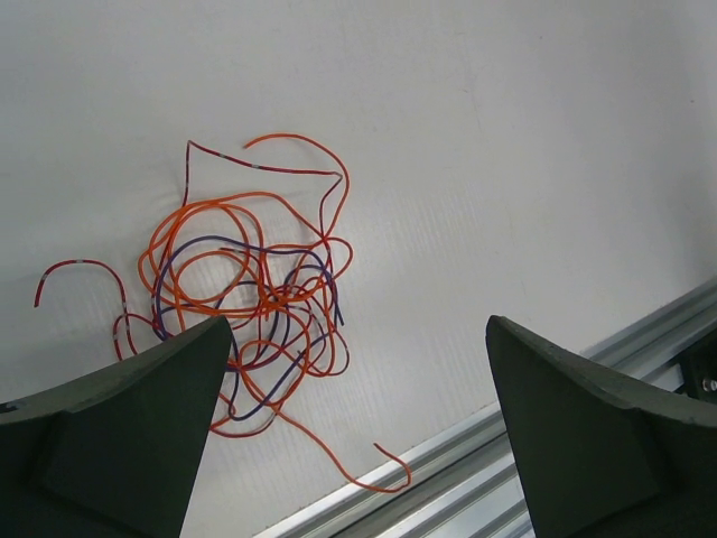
In camera coordinates, the spot at pixel column 598, row 509 has a depth of 80 mm.
The spot at pixel column 292, row 489 is at a depth of 255 mm.
From the lens, the spot at pixel column 332, row 435 is about 267 mm away.
With the spot at pixel column 391, row 425 set to zero depth, the spot at pixel column 654, row 133 sits at 134 mm.
The spot at pixel column 631, row 28 has a depth from the camera of 409 mm.
